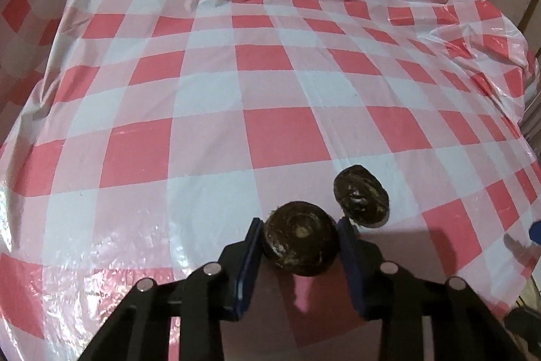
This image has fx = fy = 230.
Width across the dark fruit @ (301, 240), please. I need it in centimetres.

3.7

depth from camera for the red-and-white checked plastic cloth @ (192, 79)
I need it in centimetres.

18.5

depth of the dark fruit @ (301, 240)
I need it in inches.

4.0

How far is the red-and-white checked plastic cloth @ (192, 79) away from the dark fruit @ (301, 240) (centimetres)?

17.2

